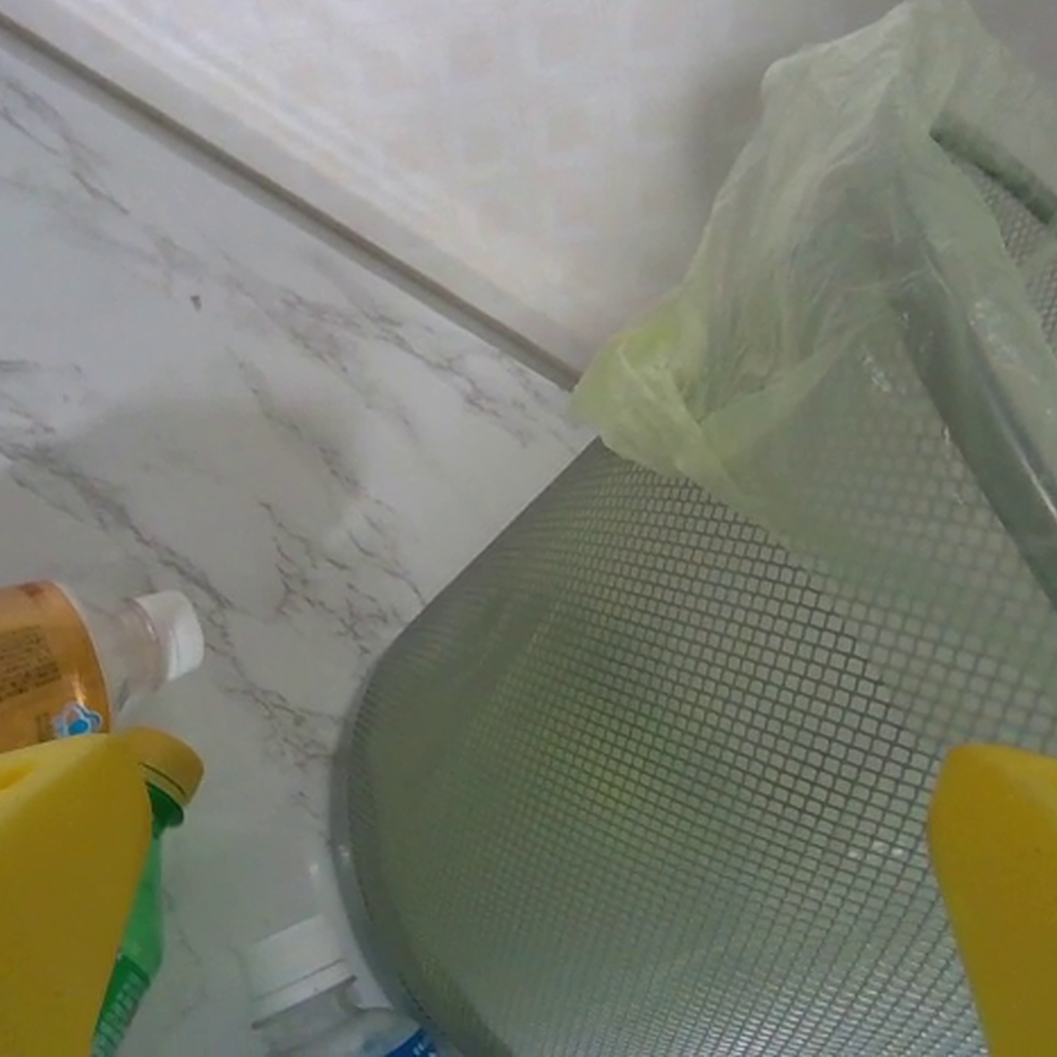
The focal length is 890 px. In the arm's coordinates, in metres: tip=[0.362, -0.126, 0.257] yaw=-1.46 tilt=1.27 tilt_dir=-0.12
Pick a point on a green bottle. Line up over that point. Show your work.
Green bottle: at (173, 768)
Where the gripper would land: (24, 1038)
Gap right in the image ≈ 0.010 m
Gap up in the image ≈ 0.071 m
Image right, in the arm's axes = (cos(yaw), sin(yaw)) = (cos(-1.46), sin(-1.46)) = (0.111, -0.994)
Image up, in the arm's axes = (-sin(yaw), cos(yaw)) = (0.994, 0.111)
Move = gap right · image right + gap up · image up = 0.010 · (0.111, -0.994) + 0.071 · (0.994, 0.111) = (0.072, -0.002) m
Goal = tip + move = (0.362, -0.126) + (0.072, -0.002) = (0.434, -0.128) m
Distance to move = √(0.072² + (-0.002)²) = 0.072 m
Lined up before moving (within 0.02 m)? 0.072 ≥ 0.02, so no
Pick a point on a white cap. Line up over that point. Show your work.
White cap: at (293, 965)
Where the gripper would land: (24, 1038)
Gap right in the image ≈ 0.059 m
Gap up in the image ≈ 0.022 m
Image right, in the arm's axes = (cos(yaw), sin(yaw)) = (cos(-1.46), sin(-1.46)) = (0.111, -0.994)
Image up, in the arm's axes = (-sin(yaw), cos(yaw)) = (0.994, 0.111)
Move = gap right · image right + gap up · image up = 0.059 · (0.111, -0.994) + 0.022 · (0.994, 0.111) = (0.028, -0.056) m
Goal = tip + move = (0.362, -0.126) + (0.028, -0.056) = (0.390, -0.182) m
Distance to move = √(0.028² + (-0.056)²) = 0.063 m
Lined up before moving (within 0.02 m)? 0.063 ≥ 0.02, so no
